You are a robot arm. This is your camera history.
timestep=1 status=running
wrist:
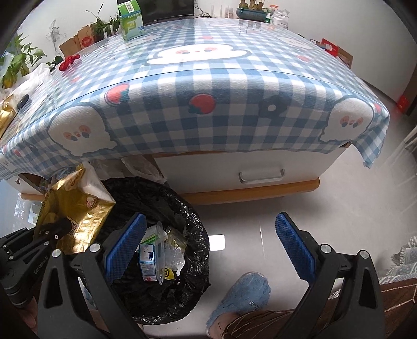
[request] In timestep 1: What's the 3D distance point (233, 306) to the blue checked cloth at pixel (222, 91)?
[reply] Straight line: 0.482 metres.
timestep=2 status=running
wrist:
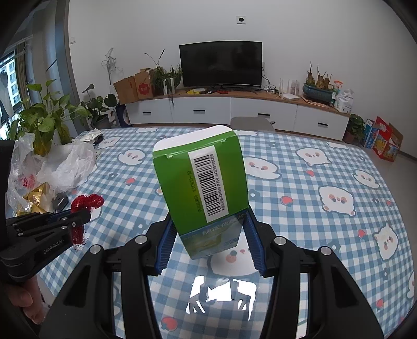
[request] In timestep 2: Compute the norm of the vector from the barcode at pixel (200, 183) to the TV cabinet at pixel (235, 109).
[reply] I'd say 1.348 metres.
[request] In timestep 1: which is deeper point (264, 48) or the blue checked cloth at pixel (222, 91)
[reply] Probably point (264, 48).
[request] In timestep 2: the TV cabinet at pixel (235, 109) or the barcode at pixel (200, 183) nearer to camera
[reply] It looks like the barcode is nearer.
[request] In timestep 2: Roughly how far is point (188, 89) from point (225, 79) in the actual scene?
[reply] Looks like 0.381 metres.
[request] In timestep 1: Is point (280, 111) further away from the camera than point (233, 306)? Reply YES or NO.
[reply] NO
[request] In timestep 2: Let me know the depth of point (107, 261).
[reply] Its depth is about 0.058 metres.
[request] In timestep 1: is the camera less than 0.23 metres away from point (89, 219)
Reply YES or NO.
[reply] YES
